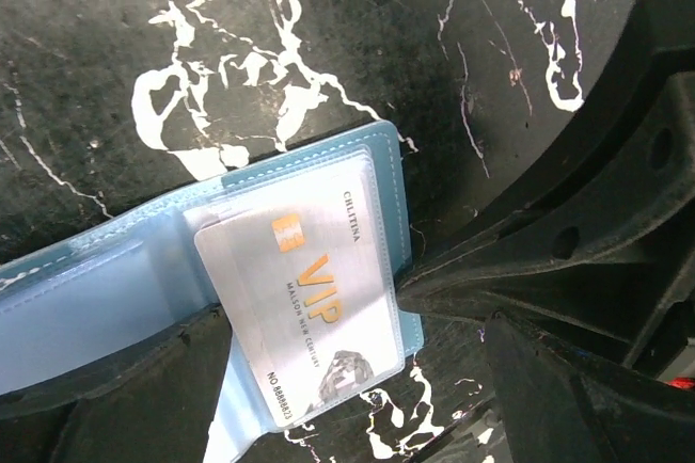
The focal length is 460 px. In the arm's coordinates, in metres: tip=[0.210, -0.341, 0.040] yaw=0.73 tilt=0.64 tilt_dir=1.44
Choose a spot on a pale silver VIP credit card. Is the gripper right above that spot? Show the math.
Pale silver VIP credit card: at (304, 304)
Where the gripper would land: (336, 294)
Gap right in the image ≈ -0.012 m
Gap up in the image ≈ 0.000 m
Image right, in the arm's axes = (cos(yaw), sin(yaw)) = (cos(0.73), sin(0.73)) = (0.745, 0.667)
Image up, in the arm's axes = (-sin(yaw), cos(yaw)) = (-0.667, 0.745)
Move = gap right * image right + gap up * image up = -0.012 * (0.745, 0.667) + 0.000 * (-0.667, 0.745) = (-0.009, -0.008) m
Goal = tip + move = (0.210, -0.341) + (-0.009, -0.008) = (0.201, -0.349) m
Distance to move = sqrt((-0.009)^2 + (-0.008)^2) = 0.012 m
Lined up (within 0.02 m)? 0.012 < 0.02, so yes
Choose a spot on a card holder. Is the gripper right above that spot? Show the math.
Card holder: at (80, 309)
Where the gripper would land: (336, 294)
Gap right in the image ≈ -0.075 m
Gap up in the image ≈ 0.015 m, after correcting for the viewing angle (in raw pixels, the point is below the landing spot)
Image right, in the arm's axes = (cos(yaw), sin(yaw)) = (cos(0.73), sin(0.73)) = (0.745, 0.667)
Image up, in the arm's axes = (-sin(yaw), cos(yaw)) = (-0.667, 0.745)
Move = gap right * image right + gap up * image up = -0.075 * (0.745, 0.667) + 0.015 * (-0.667, 0.745) = (-0.066, -0.039) m
Goal = tip + move = (0.210, -0.341) + (-0.066, -0.039) = (0.144, -0.380) m
Distance to move = sqrt((-0.066)^2 + (-0.039)^2) = 0.077 m
Lined up (within 0.02 m)? 0.077 >= 0.02, so no
